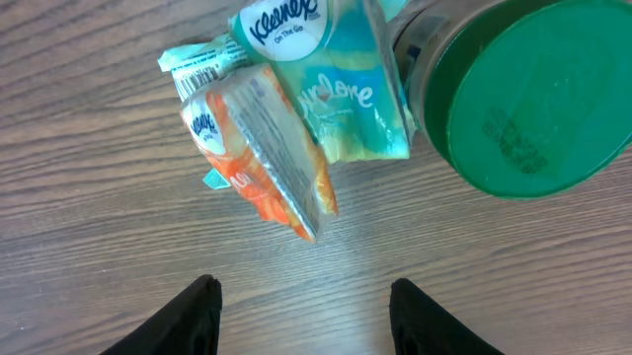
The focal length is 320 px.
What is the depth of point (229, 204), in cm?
21.5
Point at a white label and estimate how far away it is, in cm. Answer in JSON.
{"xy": [283, 24], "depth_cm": 10.8}
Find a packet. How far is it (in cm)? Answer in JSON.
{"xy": [242, 119], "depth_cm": 11.3}
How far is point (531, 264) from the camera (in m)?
0.245
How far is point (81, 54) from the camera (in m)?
0.168
